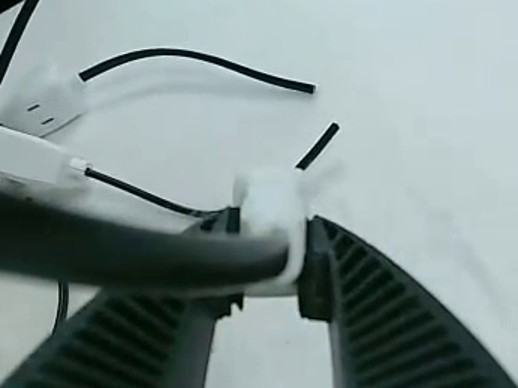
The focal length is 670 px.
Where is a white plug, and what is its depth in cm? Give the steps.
Pixel: (47, 101)
Edge pixels: (22, 77), (55, 129)
Apparent size = √((55 − 22)² + (129 − 77)²) = 62 px
Physical size ≈ 3.0 cm
Depth = focal length × physical size ÷ apparent size = 670 × 3.0 ÷ 62 = 32.4 cm
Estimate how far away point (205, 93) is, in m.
0.332
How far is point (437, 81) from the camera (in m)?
0.289
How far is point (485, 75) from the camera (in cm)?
28.2
